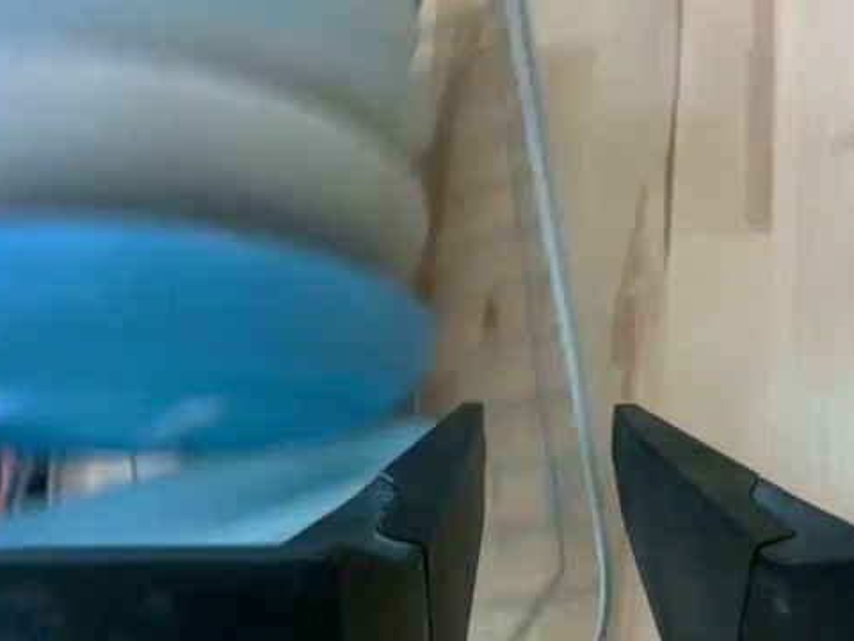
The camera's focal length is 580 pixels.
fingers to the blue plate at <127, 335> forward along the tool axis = 0.034 m
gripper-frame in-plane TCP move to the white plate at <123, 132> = left: 0.102 m, up: 0.052 m
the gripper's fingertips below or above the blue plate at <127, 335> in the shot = below
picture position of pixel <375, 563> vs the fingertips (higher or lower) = lower
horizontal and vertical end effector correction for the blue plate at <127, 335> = left: 0.101 m, up: 0.005 m
